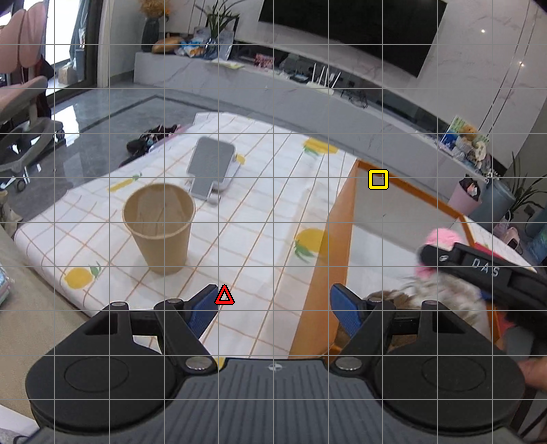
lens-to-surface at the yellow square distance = 13.7 inches
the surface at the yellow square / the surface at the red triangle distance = 10.4 inches
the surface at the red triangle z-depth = 10.8 inches
